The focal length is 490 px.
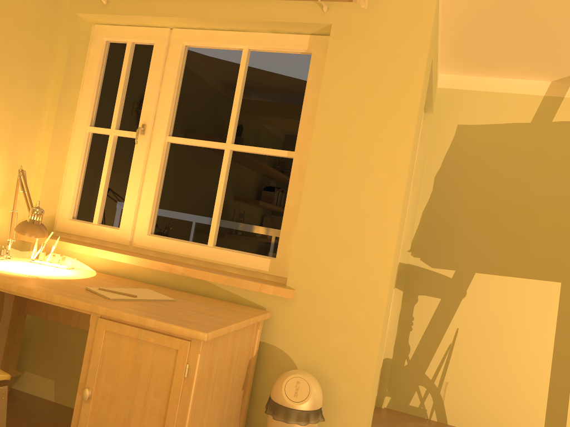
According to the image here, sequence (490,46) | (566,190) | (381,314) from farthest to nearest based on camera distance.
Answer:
(566,190) → (490,46) → (381,314)

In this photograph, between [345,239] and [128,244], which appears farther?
[128,244]

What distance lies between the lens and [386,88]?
2234 mm

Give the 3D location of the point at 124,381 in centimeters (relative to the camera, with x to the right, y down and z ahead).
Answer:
(-56, 59, 172)

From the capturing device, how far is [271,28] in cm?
251

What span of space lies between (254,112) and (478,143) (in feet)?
5.67

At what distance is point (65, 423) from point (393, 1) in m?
2.52

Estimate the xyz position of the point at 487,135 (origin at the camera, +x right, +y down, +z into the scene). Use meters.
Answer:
(1.40, -0.54, 3.41)

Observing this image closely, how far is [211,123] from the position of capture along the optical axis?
104 inches

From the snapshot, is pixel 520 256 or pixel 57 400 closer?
pixel 57 400

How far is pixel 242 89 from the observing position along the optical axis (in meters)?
2.61

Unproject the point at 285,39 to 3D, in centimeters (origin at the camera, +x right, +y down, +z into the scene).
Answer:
(0, -90, 253)

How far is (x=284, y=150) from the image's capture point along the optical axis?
8.24 ft

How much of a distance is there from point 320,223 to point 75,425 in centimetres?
126

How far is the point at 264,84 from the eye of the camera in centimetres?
257

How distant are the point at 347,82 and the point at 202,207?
98 centimetres

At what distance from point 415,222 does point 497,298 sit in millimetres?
742

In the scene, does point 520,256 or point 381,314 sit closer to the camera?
point 381,314

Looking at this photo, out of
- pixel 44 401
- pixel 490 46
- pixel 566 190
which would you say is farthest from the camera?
pixel 566 190

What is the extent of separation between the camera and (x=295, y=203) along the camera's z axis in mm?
2440

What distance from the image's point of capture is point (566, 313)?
3184 mm

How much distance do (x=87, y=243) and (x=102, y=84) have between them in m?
0.93

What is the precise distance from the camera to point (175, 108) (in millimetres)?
2716
